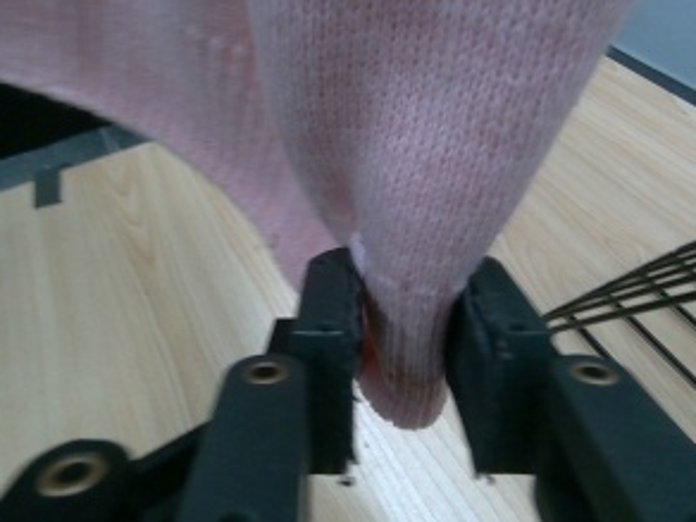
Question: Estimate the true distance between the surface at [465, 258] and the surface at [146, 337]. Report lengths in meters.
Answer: approximately 0.285 m

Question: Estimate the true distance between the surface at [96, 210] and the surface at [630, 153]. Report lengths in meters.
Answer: approximately 0.428 m

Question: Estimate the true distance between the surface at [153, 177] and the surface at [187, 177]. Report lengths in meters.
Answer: approximately 0.029 m

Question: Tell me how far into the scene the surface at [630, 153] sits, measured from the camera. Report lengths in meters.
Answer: approximately 0.414 m

